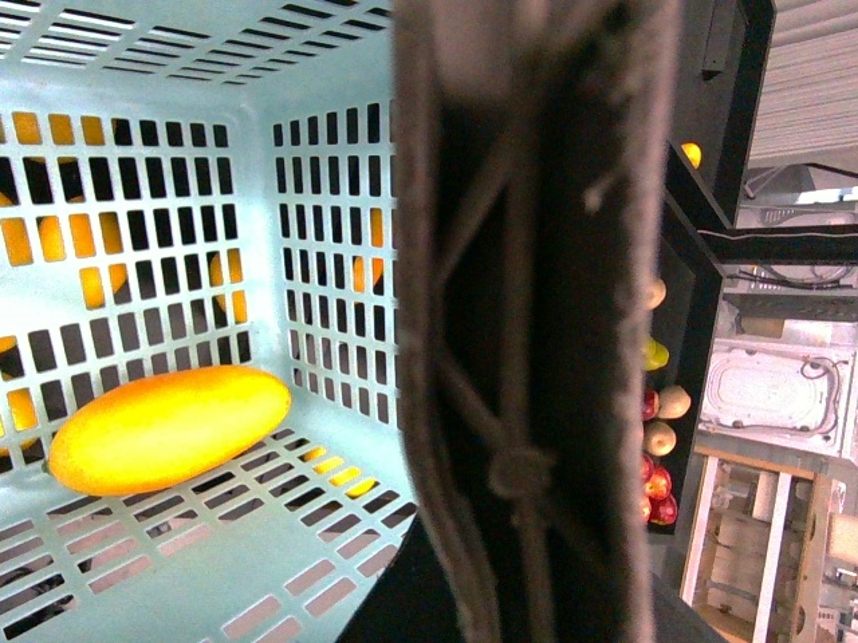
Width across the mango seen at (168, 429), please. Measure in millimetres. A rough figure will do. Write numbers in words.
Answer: fifty-eight millimetres
